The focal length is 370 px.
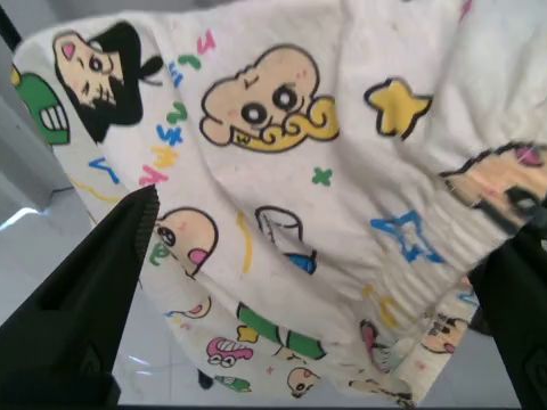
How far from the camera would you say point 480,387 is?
1018 mm

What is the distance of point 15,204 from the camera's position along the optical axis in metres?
1.607

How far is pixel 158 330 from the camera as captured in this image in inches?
48.21

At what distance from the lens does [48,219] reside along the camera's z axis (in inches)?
63.25

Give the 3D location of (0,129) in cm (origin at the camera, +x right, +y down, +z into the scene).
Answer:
(-106.2, -29.5, 141.2)

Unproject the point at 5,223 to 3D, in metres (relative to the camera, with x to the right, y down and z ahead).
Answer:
(-1.192, 0.084, 1.612)

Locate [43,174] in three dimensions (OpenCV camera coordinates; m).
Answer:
(-1.025, -0.135, 1.626)

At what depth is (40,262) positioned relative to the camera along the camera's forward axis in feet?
4.808

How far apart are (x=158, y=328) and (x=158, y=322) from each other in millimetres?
19

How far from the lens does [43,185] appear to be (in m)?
1.650

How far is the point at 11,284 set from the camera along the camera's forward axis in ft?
4.636

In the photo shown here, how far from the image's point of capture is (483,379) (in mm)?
1029

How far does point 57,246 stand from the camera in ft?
4.940
